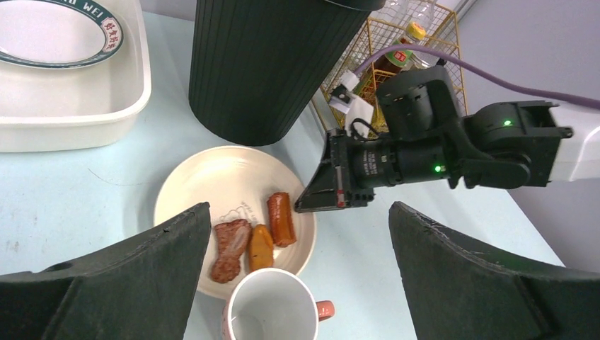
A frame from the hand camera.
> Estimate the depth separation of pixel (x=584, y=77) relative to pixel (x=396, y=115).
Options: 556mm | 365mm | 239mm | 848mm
365mm
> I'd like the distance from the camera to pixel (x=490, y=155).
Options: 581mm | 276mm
276mm
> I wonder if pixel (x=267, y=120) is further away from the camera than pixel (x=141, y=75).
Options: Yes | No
Yes
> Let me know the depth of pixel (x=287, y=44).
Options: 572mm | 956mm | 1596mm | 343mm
343mm
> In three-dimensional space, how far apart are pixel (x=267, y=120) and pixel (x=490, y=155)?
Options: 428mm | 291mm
291mm
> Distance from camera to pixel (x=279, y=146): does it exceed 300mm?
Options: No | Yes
Yes
